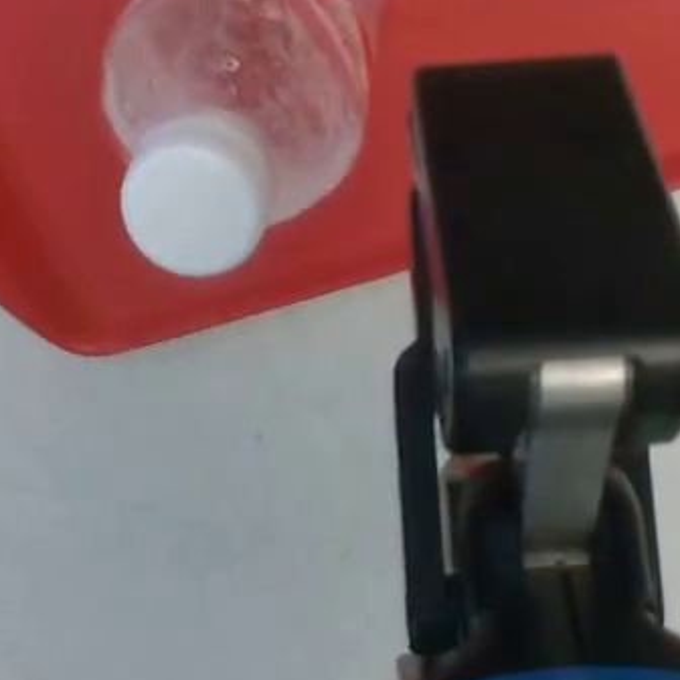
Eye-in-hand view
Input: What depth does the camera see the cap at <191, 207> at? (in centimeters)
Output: Somewhere near 26.0 cm.
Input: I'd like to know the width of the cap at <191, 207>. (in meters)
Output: Somewhere near 0.031 m.
